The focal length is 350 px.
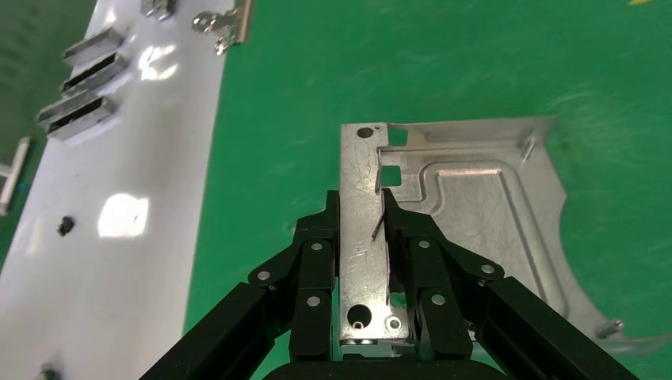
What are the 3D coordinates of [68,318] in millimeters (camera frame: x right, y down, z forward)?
(-260, 121, 330)

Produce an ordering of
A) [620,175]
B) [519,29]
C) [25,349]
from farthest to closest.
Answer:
1. [25,349]
2. [519,29]
3. [620,175]

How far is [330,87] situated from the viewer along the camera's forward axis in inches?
11.61

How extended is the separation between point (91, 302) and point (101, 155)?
0.167 metres

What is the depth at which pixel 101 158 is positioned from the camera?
393 millimetres

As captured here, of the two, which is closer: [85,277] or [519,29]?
[519,29]

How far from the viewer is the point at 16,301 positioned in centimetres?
36.4

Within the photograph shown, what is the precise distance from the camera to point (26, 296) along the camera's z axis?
36.1 cm

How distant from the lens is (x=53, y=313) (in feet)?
1.115

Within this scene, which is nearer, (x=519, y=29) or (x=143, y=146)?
(x=519, y=29)

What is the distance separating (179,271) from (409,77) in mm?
256

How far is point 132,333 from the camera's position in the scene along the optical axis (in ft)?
0.977

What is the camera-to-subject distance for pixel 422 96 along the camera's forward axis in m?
0.265

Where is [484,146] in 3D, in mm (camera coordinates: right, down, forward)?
(91, -29, 211)

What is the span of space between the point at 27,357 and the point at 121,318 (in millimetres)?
120

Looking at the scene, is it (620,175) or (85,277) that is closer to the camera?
(620,175)

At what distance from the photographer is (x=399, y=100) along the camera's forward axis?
27.0 cm

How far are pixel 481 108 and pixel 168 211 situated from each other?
0.289m

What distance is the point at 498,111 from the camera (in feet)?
0.801

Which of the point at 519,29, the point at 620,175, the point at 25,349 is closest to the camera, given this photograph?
the point at 620,175

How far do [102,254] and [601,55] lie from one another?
18.05 inches

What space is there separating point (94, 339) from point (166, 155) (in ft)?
0.603

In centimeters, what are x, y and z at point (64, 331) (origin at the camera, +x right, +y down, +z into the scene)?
(-26.1, 13.2, 32.7)
